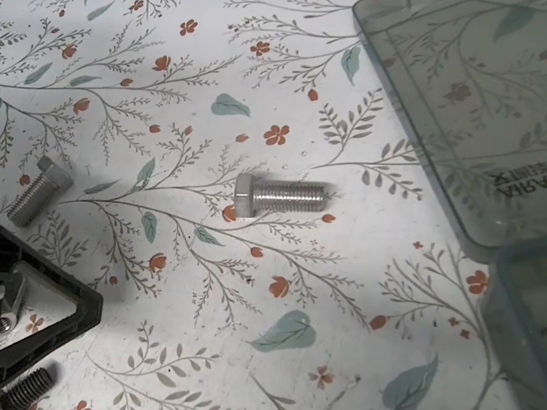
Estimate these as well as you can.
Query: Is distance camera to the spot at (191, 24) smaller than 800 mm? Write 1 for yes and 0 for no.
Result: 1
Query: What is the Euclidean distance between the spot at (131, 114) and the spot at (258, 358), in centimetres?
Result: 20.6
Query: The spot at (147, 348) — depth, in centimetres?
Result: 23.2
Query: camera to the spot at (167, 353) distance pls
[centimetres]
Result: 22.8
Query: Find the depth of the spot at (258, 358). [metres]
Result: 0.221
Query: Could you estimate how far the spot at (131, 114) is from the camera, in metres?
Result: 0.329
